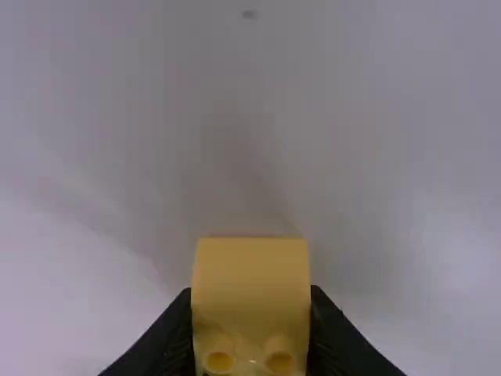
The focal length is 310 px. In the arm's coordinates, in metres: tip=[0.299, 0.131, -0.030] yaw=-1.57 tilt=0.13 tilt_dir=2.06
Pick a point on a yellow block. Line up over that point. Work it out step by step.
Yellow block: at (250, 291)
Where the gripper would land: (253, 304)
Gap right in the image ≈ 0.000 m
Gap up in the image ≈ 0.016 m
Image right, in the arm's axes = (cos(yaw), sin(yaw)) = (cos(-1.57), sin(-1.57)) = (0.001, -1.000)
Image up, in the arm's axes = (-sin(yaw), cos(yaw)) = (1.000, 0.001)
Move = gap right · image right + gap up · image up = 0.000 · (0.001, -1.000) + 0.016 · (1.000, 0.001) = (0.016, 0.000) m
Target = tip + move = (0.299, 0.131) + (0.016, 0.000) = (0.315, 0.131) m
Distance to move = √(0.016² + 0.000²) = 0.016 m
Lined up before the move (within 0.02 m)? 0.016 < 0.02, so yes
